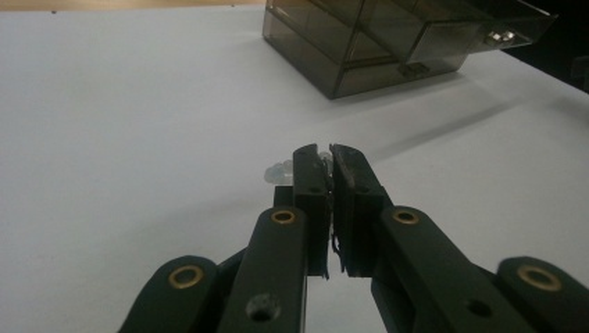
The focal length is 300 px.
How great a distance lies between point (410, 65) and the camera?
1.080 ft

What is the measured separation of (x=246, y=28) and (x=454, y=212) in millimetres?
310

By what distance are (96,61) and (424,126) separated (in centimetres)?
30.8

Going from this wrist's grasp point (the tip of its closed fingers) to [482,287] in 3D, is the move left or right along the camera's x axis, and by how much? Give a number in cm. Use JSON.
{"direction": "right", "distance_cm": 2.3}

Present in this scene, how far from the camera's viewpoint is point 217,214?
0.18 metres

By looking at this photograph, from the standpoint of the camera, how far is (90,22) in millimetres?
309

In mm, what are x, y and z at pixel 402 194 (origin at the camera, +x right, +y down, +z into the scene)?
(79, 21, 222)

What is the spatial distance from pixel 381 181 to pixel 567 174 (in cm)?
20.2

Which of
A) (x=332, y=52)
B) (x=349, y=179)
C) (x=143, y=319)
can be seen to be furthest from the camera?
(x=332, y=52)

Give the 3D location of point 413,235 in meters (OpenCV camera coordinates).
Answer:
(0.026, 0.015, 0.067)

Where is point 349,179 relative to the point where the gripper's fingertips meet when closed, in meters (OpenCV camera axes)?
(0.006, 0.002, -0.026)

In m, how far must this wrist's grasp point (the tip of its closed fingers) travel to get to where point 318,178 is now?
0.02

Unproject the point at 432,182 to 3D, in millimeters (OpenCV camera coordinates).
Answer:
(109, 12, 239)

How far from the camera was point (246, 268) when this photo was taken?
5.8cm

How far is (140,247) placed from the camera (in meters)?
0.16

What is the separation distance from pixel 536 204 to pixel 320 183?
249 mm

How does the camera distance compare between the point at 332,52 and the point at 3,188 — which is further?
the point at 332,52

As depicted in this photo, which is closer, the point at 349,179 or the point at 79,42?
the point at 349,179

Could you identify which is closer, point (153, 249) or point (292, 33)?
point (153, 249)

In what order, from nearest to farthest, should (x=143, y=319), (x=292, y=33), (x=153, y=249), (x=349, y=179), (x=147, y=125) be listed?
(x=143, y=319), (x=349, y=179), (x=153, y=249), (x=147, y=125), (x=292, y=33)

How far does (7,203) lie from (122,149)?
64 millimetres

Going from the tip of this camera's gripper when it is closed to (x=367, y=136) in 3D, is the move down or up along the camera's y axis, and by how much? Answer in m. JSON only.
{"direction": "up", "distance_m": 0.028}

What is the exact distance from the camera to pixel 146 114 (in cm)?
22.8

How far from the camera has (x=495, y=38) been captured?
0.26m

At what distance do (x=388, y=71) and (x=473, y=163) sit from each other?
0.399 feet

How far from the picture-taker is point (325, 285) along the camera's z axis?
16.1cm

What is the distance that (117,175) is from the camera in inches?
7.27
